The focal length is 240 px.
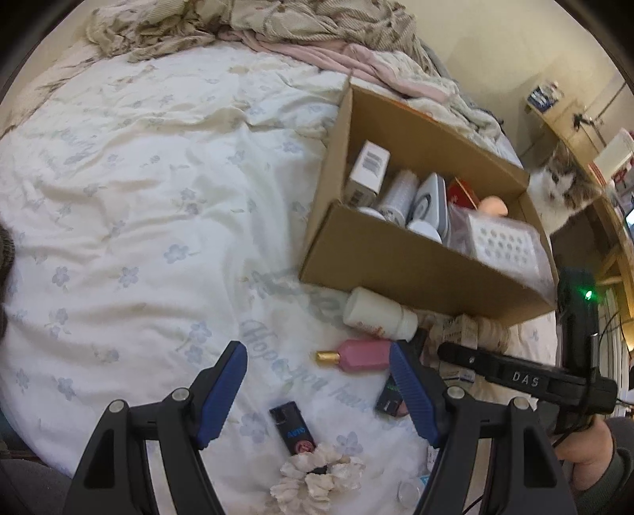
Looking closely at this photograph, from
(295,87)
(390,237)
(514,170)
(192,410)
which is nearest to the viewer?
(192,410)

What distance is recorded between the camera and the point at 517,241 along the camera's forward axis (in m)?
0.18

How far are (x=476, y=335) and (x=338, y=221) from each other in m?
0.18

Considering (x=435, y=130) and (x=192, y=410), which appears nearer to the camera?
(x=192, y=410)

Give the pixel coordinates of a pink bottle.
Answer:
[358, 355]

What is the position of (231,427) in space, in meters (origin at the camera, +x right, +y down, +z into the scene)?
(-0.061, 0.103, 0.139)

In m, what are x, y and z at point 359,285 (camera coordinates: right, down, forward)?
(0.033, 0.006, 0.193)

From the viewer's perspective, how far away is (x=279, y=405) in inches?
6.14

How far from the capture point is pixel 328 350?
184mm

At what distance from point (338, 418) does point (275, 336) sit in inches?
3.14

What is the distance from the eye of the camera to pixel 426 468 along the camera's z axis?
0.15m

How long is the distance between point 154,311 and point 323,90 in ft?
1.32

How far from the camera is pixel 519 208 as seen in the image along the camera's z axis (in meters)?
0.25

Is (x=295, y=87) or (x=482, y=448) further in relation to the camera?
(x=295, y=87)

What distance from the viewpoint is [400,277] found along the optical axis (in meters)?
0.17

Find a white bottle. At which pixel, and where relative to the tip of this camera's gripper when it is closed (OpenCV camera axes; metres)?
[377, 311], offset (0.044, -0.010, 0.050)

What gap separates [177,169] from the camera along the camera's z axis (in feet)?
0.71

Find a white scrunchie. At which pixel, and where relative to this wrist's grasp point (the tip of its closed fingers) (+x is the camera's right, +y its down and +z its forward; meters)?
(317, 479), offset (-0.001, 0.090, -0.016)

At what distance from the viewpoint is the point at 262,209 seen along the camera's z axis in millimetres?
210

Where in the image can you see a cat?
(557, 188)

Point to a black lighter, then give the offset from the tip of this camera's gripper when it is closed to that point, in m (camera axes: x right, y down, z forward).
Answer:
[293, 427], offset (-0.017, 0.069, 0.017)

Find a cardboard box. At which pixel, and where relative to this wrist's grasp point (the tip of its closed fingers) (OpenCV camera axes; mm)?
[400, 265], offset (55, -43, 26)
